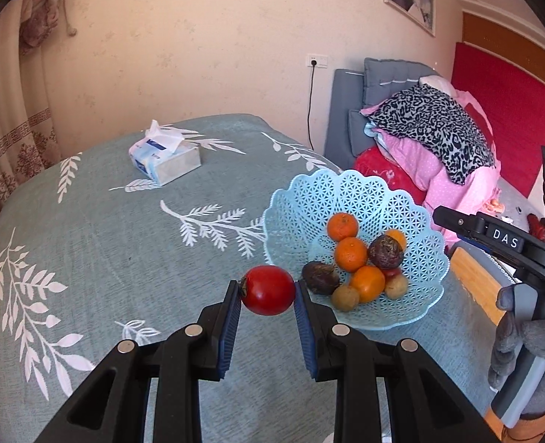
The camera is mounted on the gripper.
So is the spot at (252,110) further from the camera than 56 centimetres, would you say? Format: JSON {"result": true}
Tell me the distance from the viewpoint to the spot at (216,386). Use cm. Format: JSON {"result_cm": 15.3}
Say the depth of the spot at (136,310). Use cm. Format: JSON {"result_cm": 19.7}
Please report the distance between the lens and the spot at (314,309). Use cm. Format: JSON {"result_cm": 9.0}
